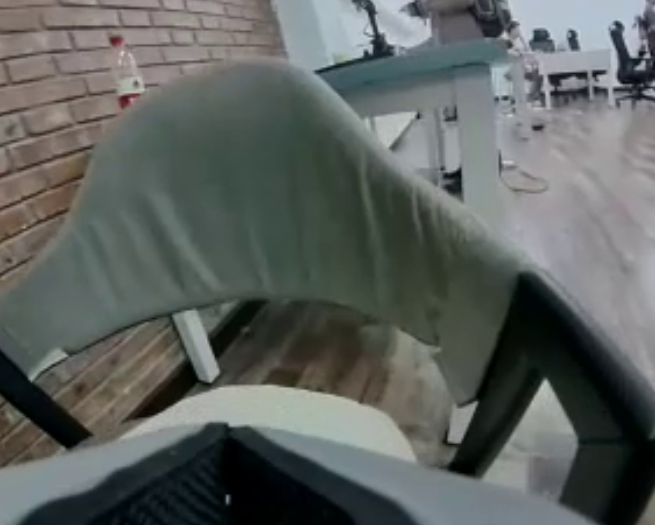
### Along the viewing direction, how far away is the spot at pixel (94, 164)? [millimeters]
approx. 332 mm

### Which is nearer in depth, the spot at pixel (474, 248) or the spot at pixel (10, 173)?
the spot at pixel (474, 248)

### which is nearer, the spot at pixel (262, 15) or the spot at pixel (36, 442)
the spot at pixel (36, 442)

### The spot at pixel (506, 164) vs the spot at pixel (390, 360): is the first one farther from the camera?
yes

### how far between the spot at pixel (94, 164) and the spot at pixel (474, 248)
[millimeters]
approx. 382 mm

